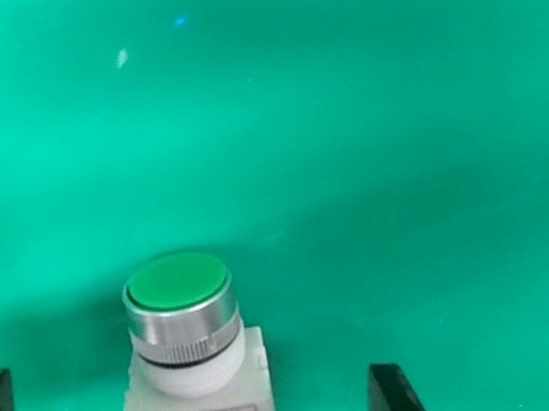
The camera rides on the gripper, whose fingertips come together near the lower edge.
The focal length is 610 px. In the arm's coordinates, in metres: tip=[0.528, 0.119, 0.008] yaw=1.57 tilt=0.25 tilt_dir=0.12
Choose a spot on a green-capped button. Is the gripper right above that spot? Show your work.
Green-capped button: at (191, 378)
Spot straight below the gripper: (193, 407)
Offset right in the picture: about 0.001 m
Offset up in the picture: about 0.023 m
Picture right, in the arm's axes = (cos(yaw), sin(yaw)) = (cos(1.57), sin(1.57)) = (0.001, 1.000)
Picture up, in the arm's axes = (-sin(yaw), cos(yaw)) = (-1.000, 0.001)
Move = offset right * picture right + offset up * picture up = 0.001 * (0.001, 1.000) + 0.023 * (-1.000, 0.001) = (-0.023, 0.001) m
Goal = tip + move = (0.528, 0.119) + (-0.023, 0.001) = (0.505, 0.120) m
Length of the move = sqrt((-0.023)^2 + 0.001^2) = 0.023 m
Lined up (within 0.02 m)? 0.023 >= 0.02, so no
